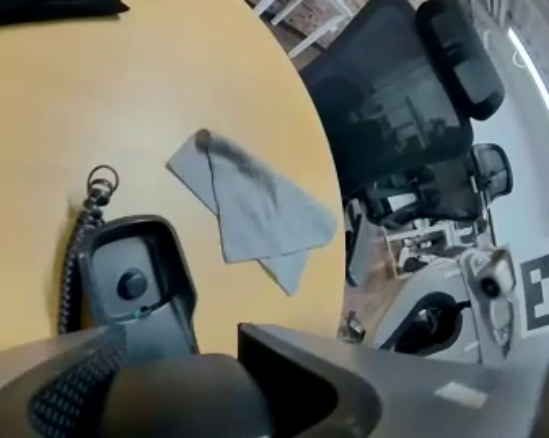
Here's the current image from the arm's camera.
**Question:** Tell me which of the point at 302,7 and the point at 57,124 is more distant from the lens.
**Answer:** I think the point at 302,7.

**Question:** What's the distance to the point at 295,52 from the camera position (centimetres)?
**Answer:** The point at 295,52 sits about 259.6 centimeters away.

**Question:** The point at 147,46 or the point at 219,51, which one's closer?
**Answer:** The point at 147,46 is nearer the lens.

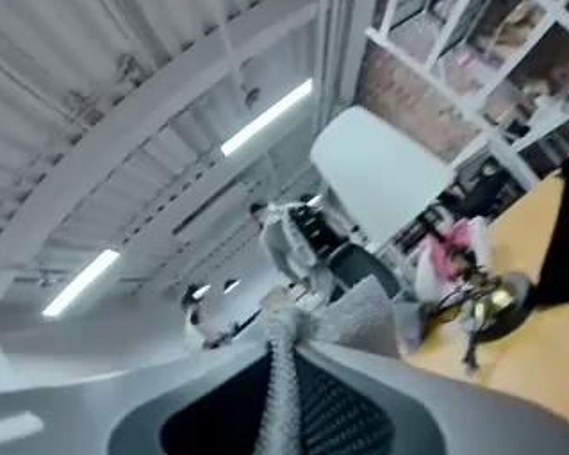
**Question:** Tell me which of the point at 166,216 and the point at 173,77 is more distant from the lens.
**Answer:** I think the point at 166,216.

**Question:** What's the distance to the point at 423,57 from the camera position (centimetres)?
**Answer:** The point at 423,57 sits about 236.0 centimeters away.

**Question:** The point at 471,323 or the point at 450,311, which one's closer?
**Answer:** The point at 471,323 is nearer the lens.

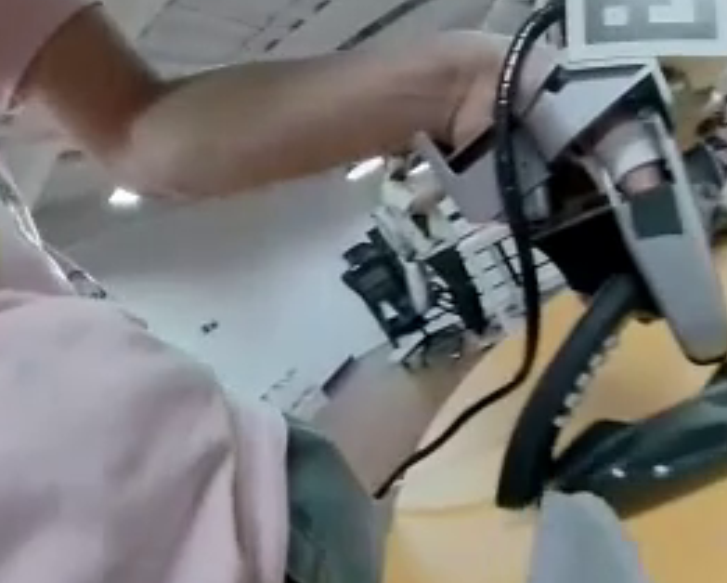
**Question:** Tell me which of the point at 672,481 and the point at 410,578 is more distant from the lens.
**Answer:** I think the point at 410,578.

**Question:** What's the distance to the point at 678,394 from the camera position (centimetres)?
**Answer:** The point at 678,394 sits about 30.2 centimeters away.

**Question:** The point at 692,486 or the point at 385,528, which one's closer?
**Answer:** The point at 692,486 is nearer the lens.

